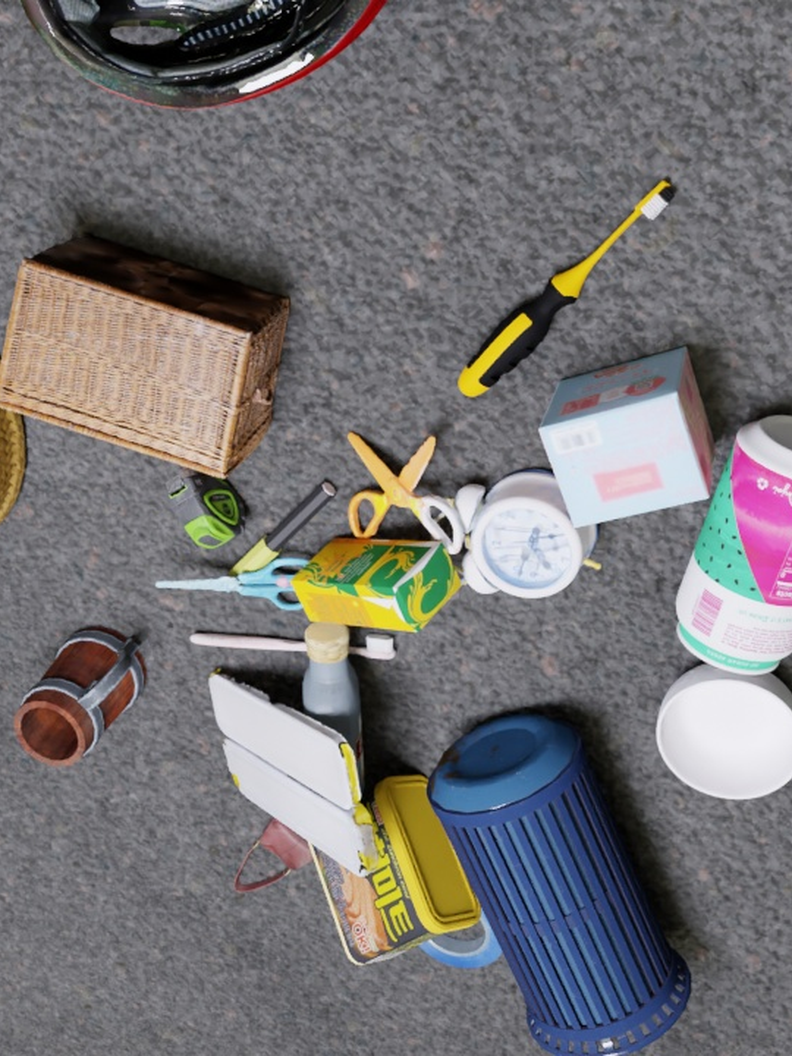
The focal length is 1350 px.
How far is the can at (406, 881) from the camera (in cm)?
113.5
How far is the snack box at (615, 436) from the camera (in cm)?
91.0
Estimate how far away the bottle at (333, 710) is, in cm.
109.6
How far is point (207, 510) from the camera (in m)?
1.048
